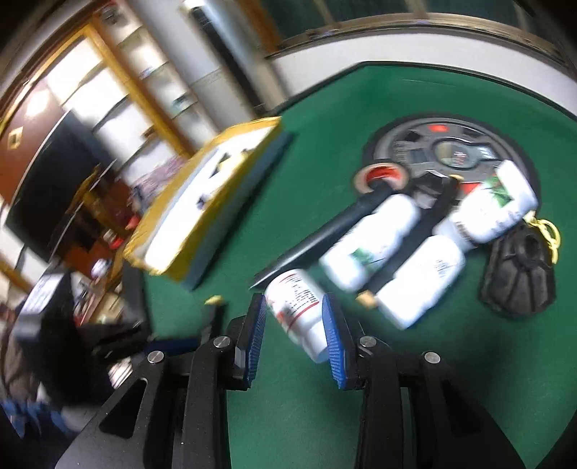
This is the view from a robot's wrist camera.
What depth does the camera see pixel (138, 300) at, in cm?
That's 24.1 centimetres.
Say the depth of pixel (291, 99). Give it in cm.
I'd say 43.7 centimetres.
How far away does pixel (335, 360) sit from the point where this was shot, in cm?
Depth: 7.5 centimetres.
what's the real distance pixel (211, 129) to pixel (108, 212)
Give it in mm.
Looks like 1064 millimetres.
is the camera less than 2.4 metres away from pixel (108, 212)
Yes.
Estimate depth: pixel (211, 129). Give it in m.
Maybe 1.607 metres.
